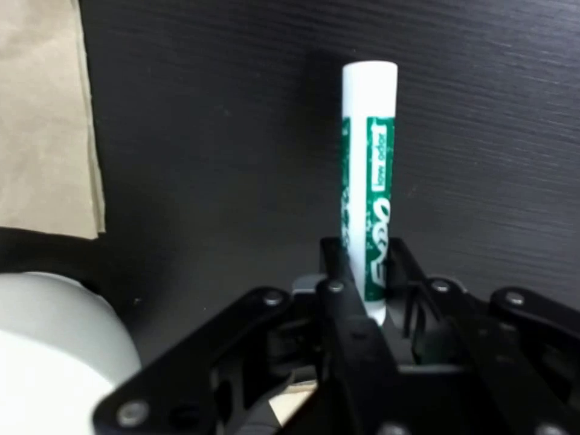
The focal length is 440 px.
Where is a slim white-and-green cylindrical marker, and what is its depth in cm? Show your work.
Pixel: (369, 92)
Edge pixels: (342, 192), (389, 193)
Size in pixels = √((389 - 342)² + (193 - 192)²) = 47 px
True size ≈ 1.6 cm
Depth = focal length × true size / size in pixels = 440 × 1.6 / 47 = 15.0 cm
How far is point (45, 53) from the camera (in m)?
0.166
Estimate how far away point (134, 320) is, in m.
0.245
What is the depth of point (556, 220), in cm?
20.5
